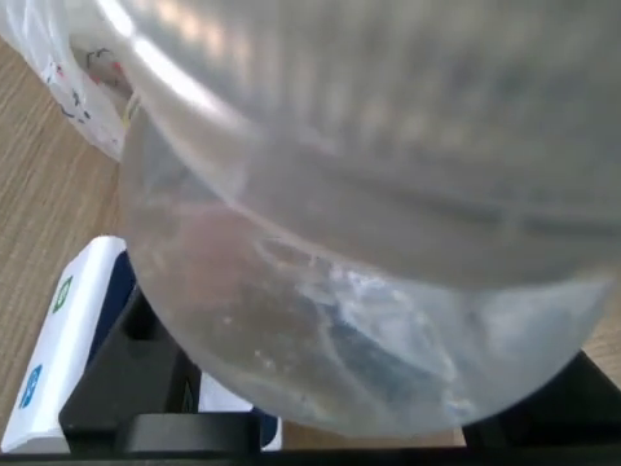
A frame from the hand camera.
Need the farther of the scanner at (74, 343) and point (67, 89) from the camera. Looking at the scanner at (74, 343) and point (67, 89), the one further back is point (67, 89).
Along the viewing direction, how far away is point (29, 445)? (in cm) Point (29, 445) lies at roughly 16.2 cm from the camera.
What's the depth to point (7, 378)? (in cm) The depth of point (7, 378) is 19.3 cm.
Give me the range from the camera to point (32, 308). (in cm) Point (32, 308) appears at a camera distance of 21.5 cm.
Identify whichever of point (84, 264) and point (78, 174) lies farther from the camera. Seen from the camera, of point (84, 264) and point (78, 174) the further one is point (78, 174).
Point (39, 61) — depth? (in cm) Point (39, 61) is at a depth of 25.2 cm.
